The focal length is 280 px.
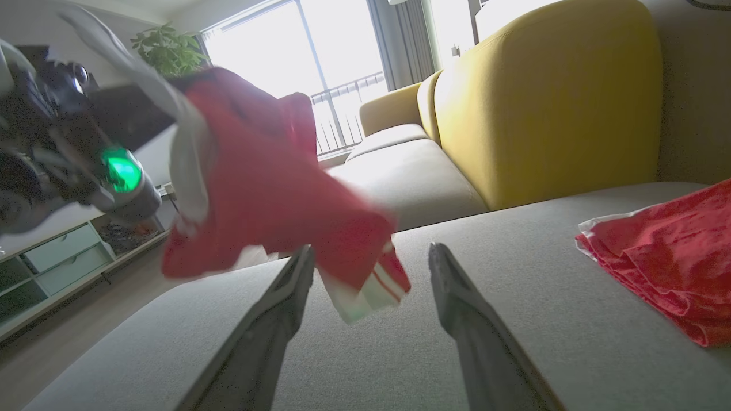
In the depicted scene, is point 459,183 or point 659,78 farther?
point 459,183

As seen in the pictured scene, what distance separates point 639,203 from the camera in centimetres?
38.4

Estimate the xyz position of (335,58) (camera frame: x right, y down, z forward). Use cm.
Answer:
(-38.4, -191.1, 385.7)

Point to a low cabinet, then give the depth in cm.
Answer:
(56,257), 166.5 cm

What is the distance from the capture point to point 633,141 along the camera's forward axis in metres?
0.526

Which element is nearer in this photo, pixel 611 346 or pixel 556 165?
pixel 611 346

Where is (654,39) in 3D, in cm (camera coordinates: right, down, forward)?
(49.6, -28.6, 47.5)

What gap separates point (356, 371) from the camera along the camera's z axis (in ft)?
0.823

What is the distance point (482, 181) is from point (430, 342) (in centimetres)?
55.1

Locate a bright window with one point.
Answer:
(320, 50)

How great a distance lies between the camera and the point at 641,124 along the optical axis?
51.4 cm

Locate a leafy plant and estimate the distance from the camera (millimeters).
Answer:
(164,50), 2995 millimeters

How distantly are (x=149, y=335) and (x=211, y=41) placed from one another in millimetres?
4580

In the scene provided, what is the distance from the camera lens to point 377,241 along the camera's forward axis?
15.2 centimetres

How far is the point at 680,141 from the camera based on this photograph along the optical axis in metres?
0.491

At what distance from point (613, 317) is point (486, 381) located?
25.1 cm

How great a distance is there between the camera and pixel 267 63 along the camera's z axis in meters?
3.968

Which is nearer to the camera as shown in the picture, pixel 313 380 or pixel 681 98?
pixel 313 380

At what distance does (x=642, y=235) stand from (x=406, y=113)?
2718 millimetres

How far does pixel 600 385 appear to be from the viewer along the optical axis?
0.182 metres
